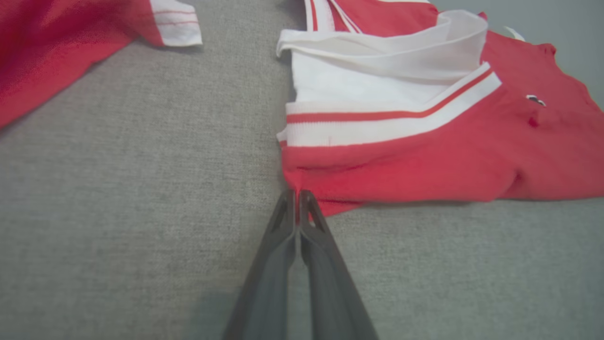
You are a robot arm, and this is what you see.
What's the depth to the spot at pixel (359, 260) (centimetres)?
Maybe 10.8 cm.

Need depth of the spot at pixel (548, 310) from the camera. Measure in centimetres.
About 13.5 cm.

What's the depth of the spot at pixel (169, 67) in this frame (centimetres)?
The camera is 12.0 cm from the spot at pixel (169, 67).

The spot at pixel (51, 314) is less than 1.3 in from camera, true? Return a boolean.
False

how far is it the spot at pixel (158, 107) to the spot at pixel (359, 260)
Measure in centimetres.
Somewhere around 12.0 cm.

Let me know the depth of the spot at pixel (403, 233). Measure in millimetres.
Roughly 121 mm.

